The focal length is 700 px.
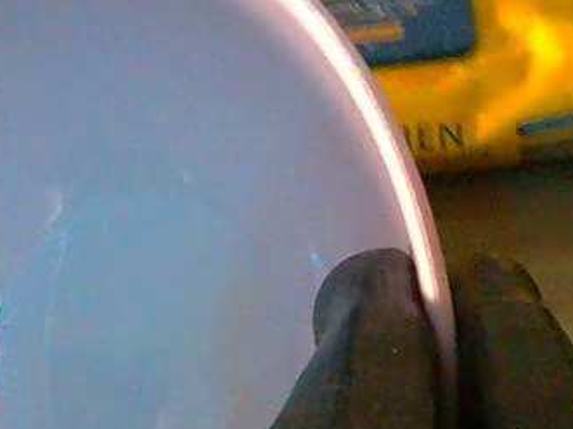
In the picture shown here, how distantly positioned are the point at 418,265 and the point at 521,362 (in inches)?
0.69

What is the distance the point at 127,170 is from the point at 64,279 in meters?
0.027

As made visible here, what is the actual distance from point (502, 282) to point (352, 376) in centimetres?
2.3

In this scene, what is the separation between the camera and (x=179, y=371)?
13.2 centimetres

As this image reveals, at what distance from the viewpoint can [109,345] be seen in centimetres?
13.8

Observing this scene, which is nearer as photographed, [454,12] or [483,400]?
[483,400]

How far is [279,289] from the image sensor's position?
0.399ft

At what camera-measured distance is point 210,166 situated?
125 mm

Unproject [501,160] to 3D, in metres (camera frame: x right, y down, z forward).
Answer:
(0.084, -0.021, 0.270)

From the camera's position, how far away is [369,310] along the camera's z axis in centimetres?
7.2

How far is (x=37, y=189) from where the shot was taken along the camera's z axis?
0.140 m

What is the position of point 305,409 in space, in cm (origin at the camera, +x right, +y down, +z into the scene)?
(0.2, 1.8, 6.4)

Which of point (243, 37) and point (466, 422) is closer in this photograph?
point (466, 422)

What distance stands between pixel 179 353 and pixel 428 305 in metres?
0.068

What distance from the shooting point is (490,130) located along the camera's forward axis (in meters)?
0.262

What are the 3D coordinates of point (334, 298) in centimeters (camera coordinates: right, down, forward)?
(0.6, 1.0, 7.9)

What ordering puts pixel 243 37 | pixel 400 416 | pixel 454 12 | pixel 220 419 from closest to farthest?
pixel 400 416 → pixel 243 37 → pixel 220 419 → pixel 454 12

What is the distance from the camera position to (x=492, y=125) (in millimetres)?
262

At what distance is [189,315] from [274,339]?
0.018 m

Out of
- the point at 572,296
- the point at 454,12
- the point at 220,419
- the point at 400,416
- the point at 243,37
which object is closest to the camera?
the point at 400,416

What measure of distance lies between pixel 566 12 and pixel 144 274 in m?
0.223

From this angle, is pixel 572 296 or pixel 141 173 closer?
pixel 141 173

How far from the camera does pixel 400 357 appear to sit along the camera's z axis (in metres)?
0.066
